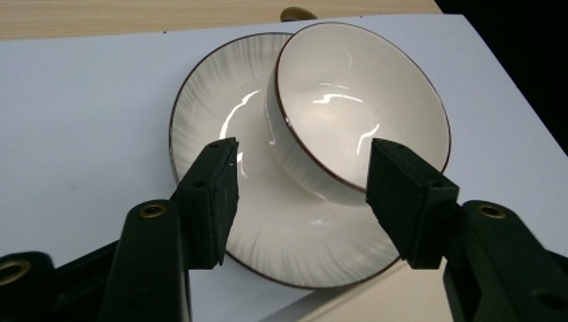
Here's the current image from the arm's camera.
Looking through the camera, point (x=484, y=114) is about 32 cm away.
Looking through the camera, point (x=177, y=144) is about 17 cm away.
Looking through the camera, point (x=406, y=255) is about 8 cm away.
